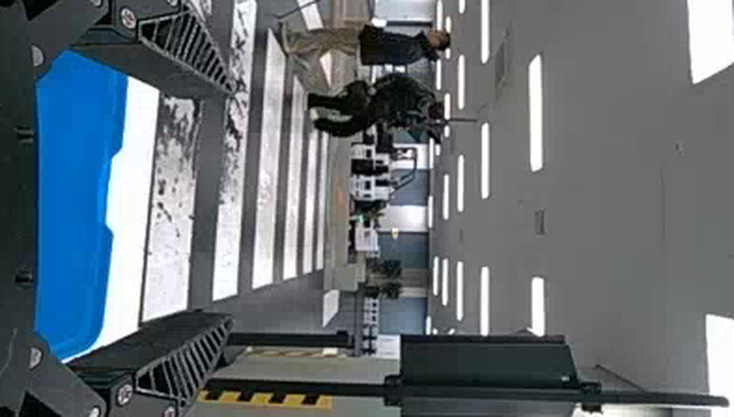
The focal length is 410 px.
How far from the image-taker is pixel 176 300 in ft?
7.022

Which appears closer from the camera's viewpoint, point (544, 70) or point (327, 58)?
point (544, 70)

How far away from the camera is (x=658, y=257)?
2367 mm

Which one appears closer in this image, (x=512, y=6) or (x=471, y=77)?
(x=512, y=6)

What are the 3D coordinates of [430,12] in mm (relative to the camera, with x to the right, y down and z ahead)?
(1866, -5763, 11720)

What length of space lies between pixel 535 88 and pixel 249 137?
325.1 cm

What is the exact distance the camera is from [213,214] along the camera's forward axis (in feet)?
8.398

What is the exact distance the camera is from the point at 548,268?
406.7 centimetres

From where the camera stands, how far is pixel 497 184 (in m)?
6.060

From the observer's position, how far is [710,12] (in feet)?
6.485

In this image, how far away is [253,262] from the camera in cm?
332.3

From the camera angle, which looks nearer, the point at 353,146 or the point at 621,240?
the point at 621,240

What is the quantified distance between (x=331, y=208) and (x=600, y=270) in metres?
5.015

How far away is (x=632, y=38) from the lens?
2.718 metres

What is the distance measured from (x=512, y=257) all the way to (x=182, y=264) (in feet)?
13.813

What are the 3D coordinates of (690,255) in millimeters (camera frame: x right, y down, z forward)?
(1732, 251, 2101)

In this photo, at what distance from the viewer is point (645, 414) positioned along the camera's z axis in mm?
2185

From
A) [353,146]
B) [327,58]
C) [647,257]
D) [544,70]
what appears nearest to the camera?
[647,257]

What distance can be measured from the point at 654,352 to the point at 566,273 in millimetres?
1281

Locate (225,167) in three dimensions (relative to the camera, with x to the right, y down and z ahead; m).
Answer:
(-0.941, -0.274, 2.706)

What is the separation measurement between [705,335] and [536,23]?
3899 mm

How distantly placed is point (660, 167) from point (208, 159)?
107.26 inches

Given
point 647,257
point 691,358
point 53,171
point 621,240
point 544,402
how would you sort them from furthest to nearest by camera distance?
point 621,240 > point 647,257 > point 691,358 > point 544,402 > point 53,171
